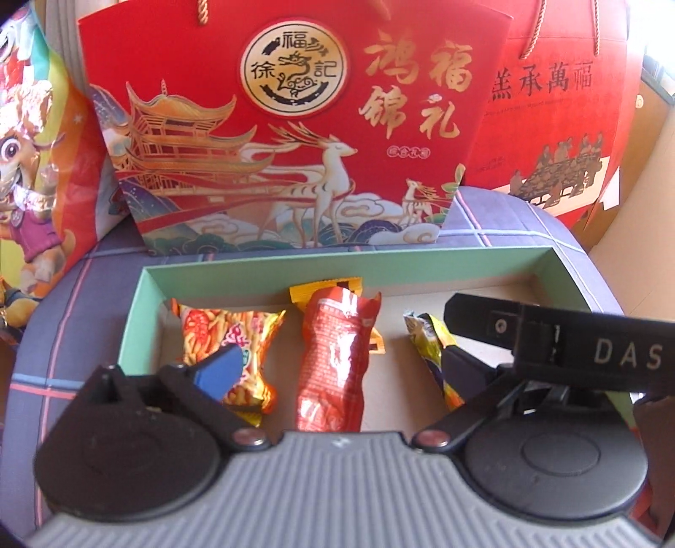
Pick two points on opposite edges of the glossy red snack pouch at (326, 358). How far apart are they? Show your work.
Physical span ≈ 4.4 cm
Endpoints: (303, 355), (367, 366)
Span in the image = √((367 - 303)² + (366 - 355)²) = 65 px
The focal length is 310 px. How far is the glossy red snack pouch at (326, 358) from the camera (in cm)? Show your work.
Depth = focal length × physical span / span in the image = 310 × 4.4 / 65 = 21.0 cm
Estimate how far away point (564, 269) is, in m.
0.25
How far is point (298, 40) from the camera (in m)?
0.16
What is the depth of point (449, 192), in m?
0.29
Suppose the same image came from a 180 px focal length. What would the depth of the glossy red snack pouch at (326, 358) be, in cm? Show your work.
Depth = focal length × physical span / span in the image = 180 × 4.4 / 65 = 12.2 cm
